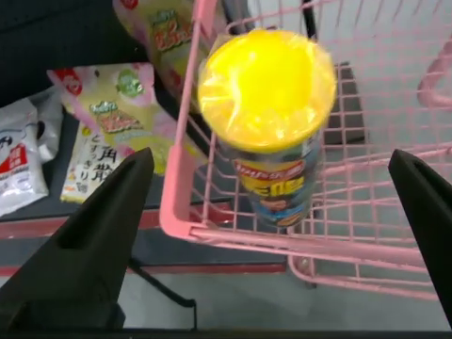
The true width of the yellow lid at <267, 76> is 68 millimeters.
